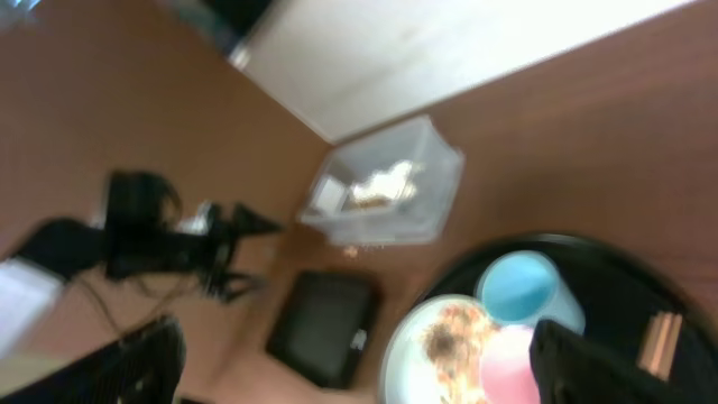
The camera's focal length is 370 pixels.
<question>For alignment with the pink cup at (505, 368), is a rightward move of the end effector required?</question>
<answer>Yes.</answer>
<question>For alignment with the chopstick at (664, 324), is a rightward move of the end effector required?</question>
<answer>Yes.</answer>
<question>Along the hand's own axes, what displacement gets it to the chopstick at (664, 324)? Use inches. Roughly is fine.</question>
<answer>11 inches to the right; 6 inches down; 7 inches forward.</answer>
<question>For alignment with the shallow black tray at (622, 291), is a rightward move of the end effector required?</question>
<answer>Yes.</answer>
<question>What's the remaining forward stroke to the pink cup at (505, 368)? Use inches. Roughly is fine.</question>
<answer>Around 7 inches.</answer>
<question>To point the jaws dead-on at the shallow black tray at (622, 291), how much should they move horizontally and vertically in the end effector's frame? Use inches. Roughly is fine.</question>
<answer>10 inches to the right; 6 inches down.</answer>
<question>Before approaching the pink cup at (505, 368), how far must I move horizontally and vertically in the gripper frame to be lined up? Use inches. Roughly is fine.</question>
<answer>5 inches to the right; 8 inches down.</answer>
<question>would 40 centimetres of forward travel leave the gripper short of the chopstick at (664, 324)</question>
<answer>No.</answer>
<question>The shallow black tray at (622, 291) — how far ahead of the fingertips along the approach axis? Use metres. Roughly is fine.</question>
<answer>Around 0.22 metres.</answer>
